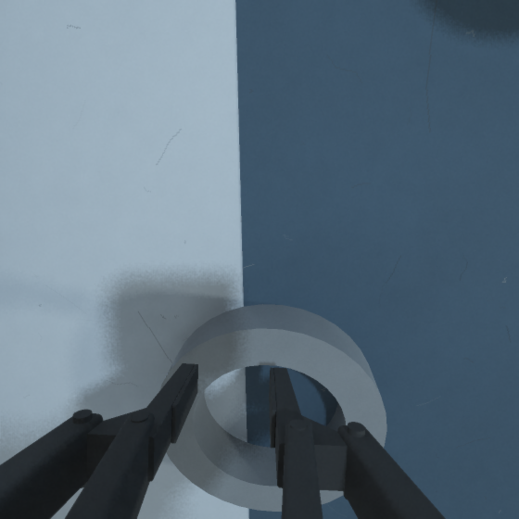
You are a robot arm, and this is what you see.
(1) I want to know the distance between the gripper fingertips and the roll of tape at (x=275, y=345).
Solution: Roughly 2.5 cm
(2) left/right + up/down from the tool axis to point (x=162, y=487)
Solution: 5.5 cm to the left, 10.7 cm down
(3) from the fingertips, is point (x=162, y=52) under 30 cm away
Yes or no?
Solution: Yes
